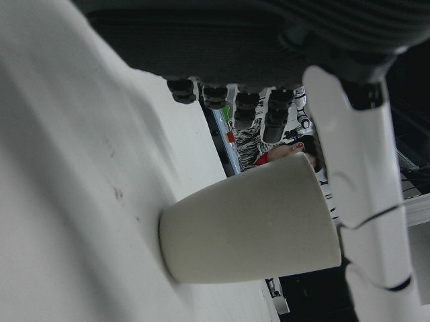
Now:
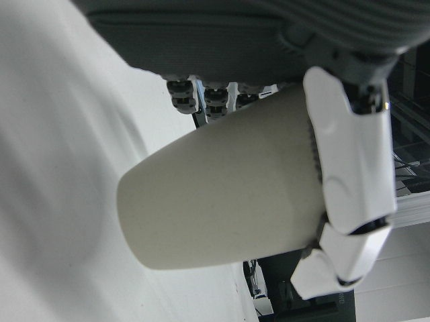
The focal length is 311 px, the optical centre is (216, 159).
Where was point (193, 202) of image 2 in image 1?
[287, 262]
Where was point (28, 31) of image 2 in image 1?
[139, 133]
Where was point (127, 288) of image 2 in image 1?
[209, 310]
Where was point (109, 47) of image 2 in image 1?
[168, 115]
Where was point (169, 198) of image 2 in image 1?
[270, 259]
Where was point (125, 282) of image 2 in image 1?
[207, 307]
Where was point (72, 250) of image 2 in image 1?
[184, 290]
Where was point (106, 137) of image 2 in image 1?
[180, 194]
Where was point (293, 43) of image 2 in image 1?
on the gripper
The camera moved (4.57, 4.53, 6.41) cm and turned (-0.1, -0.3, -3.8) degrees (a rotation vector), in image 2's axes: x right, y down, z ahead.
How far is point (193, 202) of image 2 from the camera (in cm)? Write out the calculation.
Match in image 1: (287, 262)
Lens distortion: small
Corrected for the turn = (287, 262) rotated by (0.1, 0.3, 3.8) degrees = (282, 266)
Disparity in x = 282 - 193 = 89 px
Pixels from centre = 282 - 216 = 66 px
Depth = (focal length × move right - pixels from centre × move ahead) / disparity = (311 × 4.57 - 66 × 6.41) / 89 = (1421.27 - 423.06) / 89 = 998.21 / 89 = 11.2 cm
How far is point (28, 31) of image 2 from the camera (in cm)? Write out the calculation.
Match in image 1: (139, 133)
Lens distortion: small
Corrected for the turn = (139, 133) rotated by (0.1, 0.3, 3.8) degrees = (143, 128)
Disparity in x = 143 - 28 = 115 px
Pixels from centre = 143 - 216 = -73 px
Depth = (focal length × move right - pixels from centre × move ahead) / disparity = (311 × 4.57 - (-73) × 6.41) / 115 = (1421.27 - (-467.93)) / 115 = 1889.2 / 115 = 16.4 cm
